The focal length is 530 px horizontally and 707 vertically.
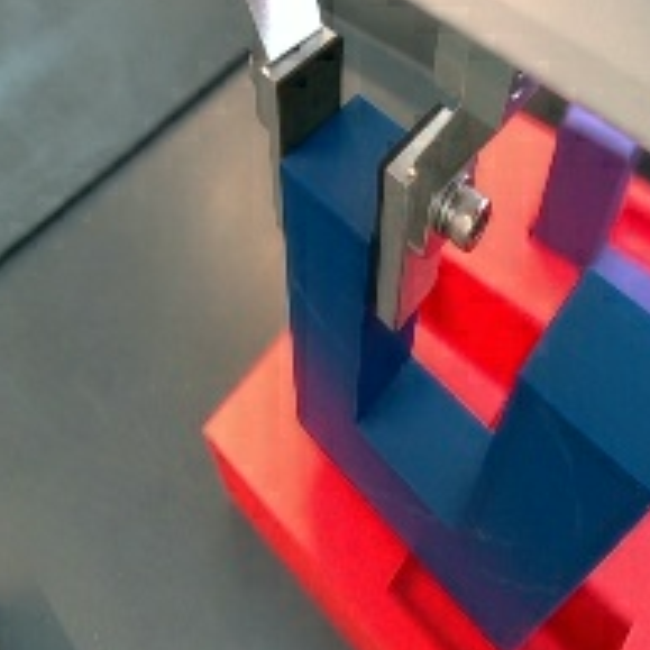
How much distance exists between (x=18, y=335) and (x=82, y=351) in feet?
0.156

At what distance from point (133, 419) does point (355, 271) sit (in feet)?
0.686

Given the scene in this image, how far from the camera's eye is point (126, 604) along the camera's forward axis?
0.251 m

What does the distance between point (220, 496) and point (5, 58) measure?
0.282m

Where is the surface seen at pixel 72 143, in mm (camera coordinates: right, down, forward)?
(-184, -99, 385)

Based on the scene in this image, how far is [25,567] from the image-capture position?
26.3 cm

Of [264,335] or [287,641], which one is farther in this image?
[264,335]

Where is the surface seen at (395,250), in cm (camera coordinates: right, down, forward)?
(1.6, -1.3, 12.3)

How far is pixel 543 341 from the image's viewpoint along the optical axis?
0.109m

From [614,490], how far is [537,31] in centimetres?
6.7

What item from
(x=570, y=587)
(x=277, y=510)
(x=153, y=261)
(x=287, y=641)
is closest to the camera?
(x=570, y=587)

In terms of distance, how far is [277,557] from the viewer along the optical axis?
0.842 ft

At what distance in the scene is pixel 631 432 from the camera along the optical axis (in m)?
0.100

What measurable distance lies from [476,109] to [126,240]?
310mm

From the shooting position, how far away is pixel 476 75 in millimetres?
103

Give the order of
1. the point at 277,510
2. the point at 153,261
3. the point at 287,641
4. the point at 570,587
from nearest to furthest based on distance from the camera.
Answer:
the point at 570,587 < the point at 277,510 < the point at 287,641 < the point at 153,261

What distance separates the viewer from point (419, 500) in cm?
16.7

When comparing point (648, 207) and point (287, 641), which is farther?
point (648, 207)

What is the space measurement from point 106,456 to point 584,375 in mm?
258

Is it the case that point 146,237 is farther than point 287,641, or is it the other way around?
point 146,237

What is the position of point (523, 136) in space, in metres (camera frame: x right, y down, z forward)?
(0.115, -0.082, 0.307)

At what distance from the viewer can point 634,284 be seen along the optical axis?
0.867ft

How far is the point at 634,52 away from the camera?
0.207ft
